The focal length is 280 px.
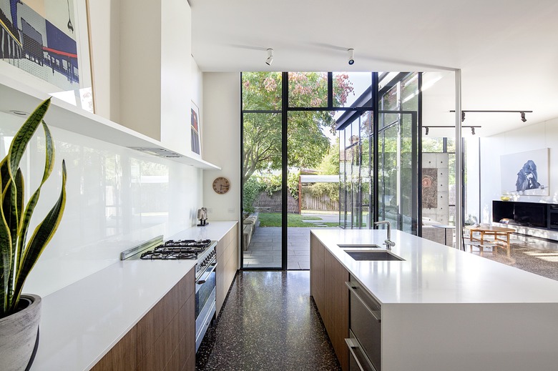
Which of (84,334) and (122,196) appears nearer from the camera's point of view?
(84,334)

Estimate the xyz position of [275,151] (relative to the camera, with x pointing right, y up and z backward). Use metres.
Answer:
(-0.07, 0.58, -4.80)

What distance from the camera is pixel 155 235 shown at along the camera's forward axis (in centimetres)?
266

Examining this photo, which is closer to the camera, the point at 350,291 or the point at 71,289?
the point at 71,289

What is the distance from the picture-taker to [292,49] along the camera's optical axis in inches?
129

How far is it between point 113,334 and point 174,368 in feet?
2.44

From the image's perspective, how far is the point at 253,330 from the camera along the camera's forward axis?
8.97 feet

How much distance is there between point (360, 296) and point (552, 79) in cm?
510

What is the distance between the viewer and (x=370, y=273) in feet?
5.61

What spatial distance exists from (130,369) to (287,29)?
2.93 m

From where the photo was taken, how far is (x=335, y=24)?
2748 mm

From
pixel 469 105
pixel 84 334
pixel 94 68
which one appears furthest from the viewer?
pixel 469 105

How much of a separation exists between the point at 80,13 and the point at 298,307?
3.19 m

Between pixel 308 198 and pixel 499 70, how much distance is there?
327 centimetres

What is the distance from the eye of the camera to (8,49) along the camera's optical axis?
1.05m

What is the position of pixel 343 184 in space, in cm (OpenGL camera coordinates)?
(112, 3, -498)

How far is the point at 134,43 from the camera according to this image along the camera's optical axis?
75.8 inches

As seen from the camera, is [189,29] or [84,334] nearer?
[84,334]

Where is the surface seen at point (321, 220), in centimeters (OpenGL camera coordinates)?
(75, -62, -500)

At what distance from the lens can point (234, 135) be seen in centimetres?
470

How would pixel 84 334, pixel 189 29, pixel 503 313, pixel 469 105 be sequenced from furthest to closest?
pixel 469 105, pixel 189 29, pixel 503 313, pixel 84 334

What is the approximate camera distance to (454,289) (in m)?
1.47

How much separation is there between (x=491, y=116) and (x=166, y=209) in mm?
7514
